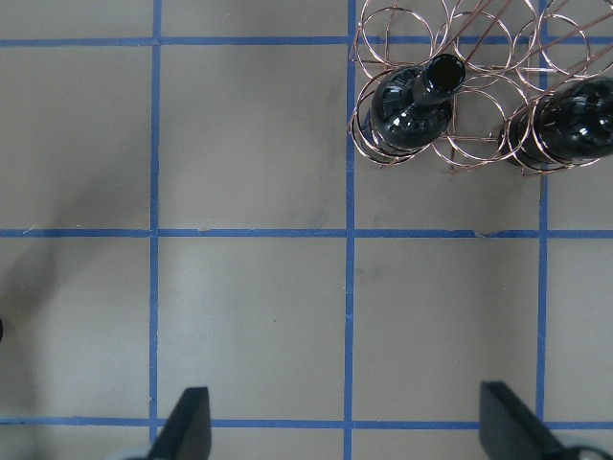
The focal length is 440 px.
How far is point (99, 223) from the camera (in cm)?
55.2
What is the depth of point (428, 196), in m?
0.547
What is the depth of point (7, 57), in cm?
55.1
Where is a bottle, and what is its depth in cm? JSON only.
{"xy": [573, 119], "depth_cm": 38.8}
